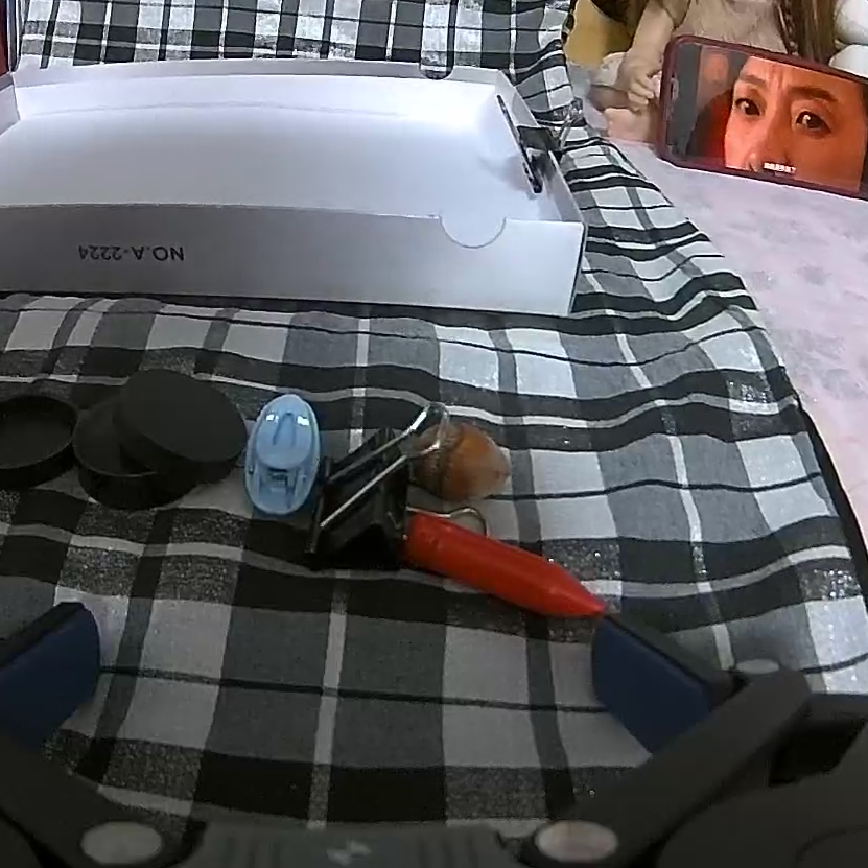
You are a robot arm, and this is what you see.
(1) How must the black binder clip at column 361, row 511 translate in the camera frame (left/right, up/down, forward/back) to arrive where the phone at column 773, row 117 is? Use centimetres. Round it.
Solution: 25 centimetres right / 21 centimetres up / 22 centimetres forward
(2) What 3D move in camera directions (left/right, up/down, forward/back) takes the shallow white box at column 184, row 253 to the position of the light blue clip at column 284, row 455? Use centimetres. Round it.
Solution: 4 centimetres right / 6 centimetres down / 6 centimetres back
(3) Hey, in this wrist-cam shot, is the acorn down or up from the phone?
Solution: down
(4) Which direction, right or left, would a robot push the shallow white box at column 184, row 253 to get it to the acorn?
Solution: right
